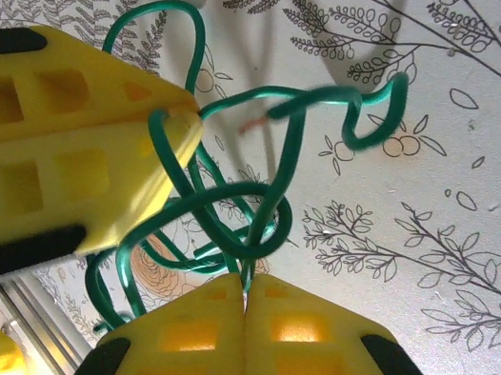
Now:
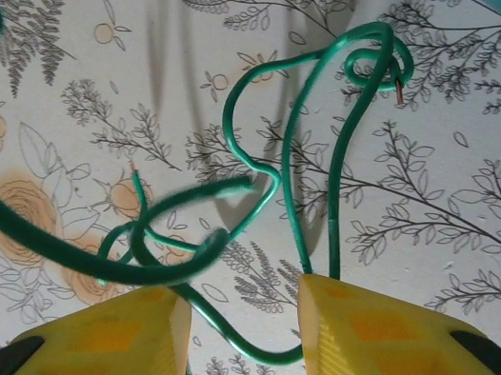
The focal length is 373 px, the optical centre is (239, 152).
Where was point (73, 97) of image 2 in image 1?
hidden
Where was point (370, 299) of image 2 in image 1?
on the gripper
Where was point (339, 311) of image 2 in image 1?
on the gripper
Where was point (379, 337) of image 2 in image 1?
on the gripper
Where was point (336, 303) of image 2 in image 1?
on the gripper
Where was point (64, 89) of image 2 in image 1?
hidden
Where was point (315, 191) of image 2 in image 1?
[482, 313]
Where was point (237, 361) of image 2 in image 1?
out of view
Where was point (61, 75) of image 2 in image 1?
hidden
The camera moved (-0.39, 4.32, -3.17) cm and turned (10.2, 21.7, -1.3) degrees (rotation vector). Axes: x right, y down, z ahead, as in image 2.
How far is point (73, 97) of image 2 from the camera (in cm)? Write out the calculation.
In image 1: hidden, so can't triangulate
Estimated depth ≈ 15.1 cm
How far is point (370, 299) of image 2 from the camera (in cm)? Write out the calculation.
In image 1: it moves with the camera, so can't triangulate
Estimated depth ≈ 7.5 cm
